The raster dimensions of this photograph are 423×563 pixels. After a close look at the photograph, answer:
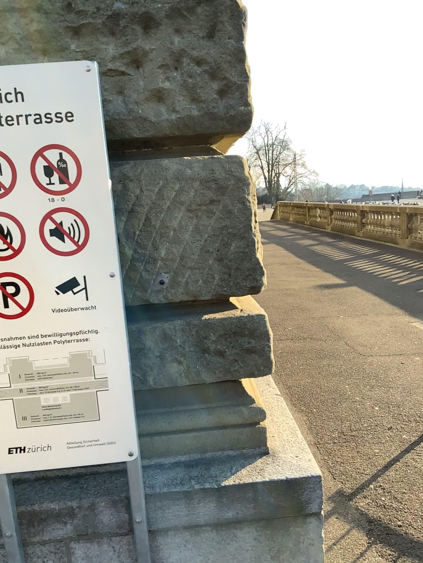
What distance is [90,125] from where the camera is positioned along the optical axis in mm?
1202

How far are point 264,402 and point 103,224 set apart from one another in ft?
3.24

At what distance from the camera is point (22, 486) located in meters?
1.36

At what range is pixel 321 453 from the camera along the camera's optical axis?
2908mm

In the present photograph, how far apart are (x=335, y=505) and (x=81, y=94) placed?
7.41ft

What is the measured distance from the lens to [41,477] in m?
1.36

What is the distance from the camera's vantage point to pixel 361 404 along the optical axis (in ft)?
11.5

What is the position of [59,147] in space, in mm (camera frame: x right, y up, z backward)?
(-389, 330, -1205)

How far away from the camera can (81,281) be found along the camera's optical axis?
1.26m

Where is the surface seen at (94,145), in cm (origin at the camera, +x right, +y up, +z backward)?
(-30, 34, -120)

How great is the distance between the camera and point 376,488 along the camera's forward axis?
2.53 meters

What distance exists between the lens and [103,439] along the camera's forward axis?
4.47 ft

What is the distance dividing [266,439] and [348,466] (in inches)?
52.3

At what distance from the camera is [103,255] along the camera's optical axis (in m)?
1.25

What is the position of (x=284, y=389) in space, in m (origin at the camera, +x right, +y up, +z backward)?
(0.59, -0.92, -3.77)

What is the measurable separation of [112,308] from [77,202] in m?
0.30
